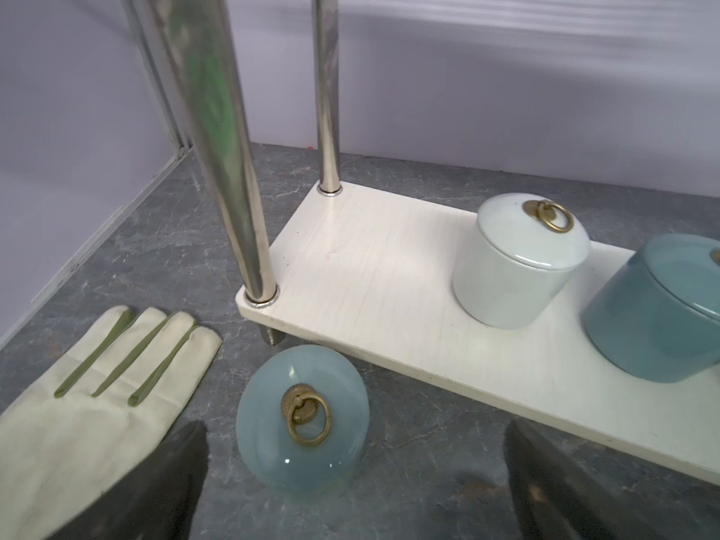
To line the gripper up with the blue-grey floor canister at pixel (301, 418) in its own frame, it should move 2.7 cm left and 6.3 cm down.
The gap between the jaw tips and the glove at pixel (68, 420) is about 27.7 cm.
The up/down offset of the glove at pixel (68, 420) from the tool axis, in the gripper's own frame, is 12.5 cm down.
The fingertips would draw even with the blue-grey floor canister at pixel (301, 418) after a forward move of 5.6 cm.
